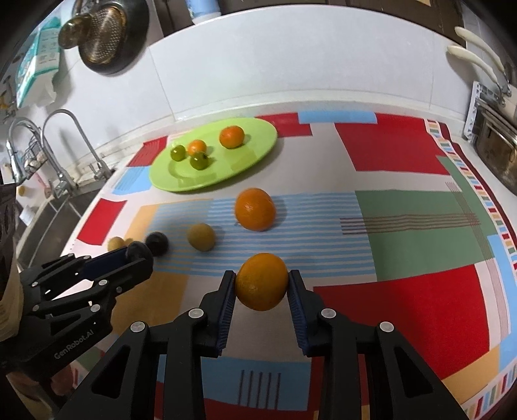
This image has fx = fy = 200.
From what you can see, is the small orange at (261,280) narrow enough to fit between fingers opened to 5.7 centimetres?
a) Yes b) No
a) Yes
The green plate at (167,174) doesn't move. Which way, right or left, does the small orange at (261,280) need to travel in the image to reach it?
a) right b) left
b) left
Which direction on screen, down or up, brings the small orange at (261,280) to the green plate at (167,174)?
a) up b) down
a) up
